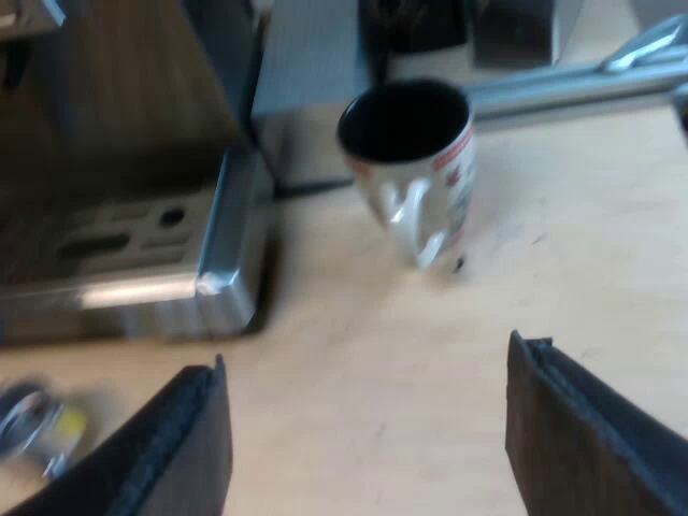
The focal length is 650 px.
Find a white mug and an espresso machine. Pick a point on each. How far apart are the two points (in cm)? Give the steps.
White mug: at (435, 194), depth ≈ 39.5 cm
Espresso machine: at (118, 290), depth ≈ 42.5 cm
Difference in the image plane ≈ 20.9 cm
Depth difference = 42.5 − 39.5 = 3.0 cm
Total distance = √(difference in the image plane² + depth difference²) = √(20.9² + 3.0²) = 21.1 cm
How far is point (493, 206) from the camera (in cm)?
47.5
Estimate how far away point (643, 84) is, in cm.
48.4
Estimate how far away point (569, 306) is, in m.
0.407
